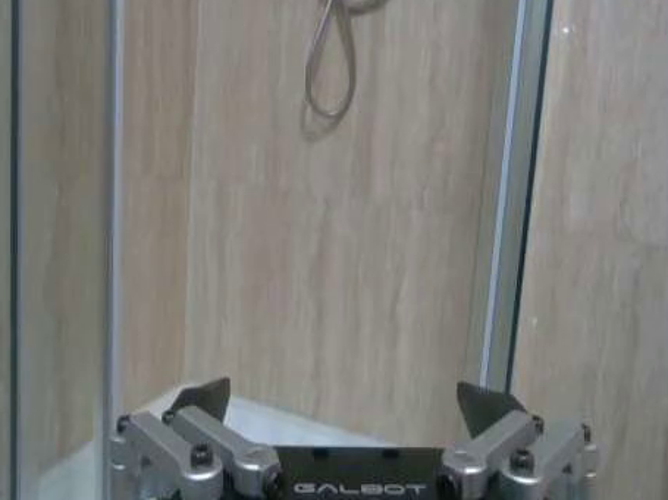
| the surface at (429, 145) distance to camera | 110 cm. |
| farthest of the surface at (226, 181) and the surface at (78, 395) | The surface at (226, 181). |
| the surface at (607, 305) z-depth | 103 cm. |
| the surface at (546, 403) camera distance | 108 cm. |
| distance camera to the surface at (416, 267) | 112 cm. |
| the surface at (624, 365) depth from viewpoint | 103 cm. |
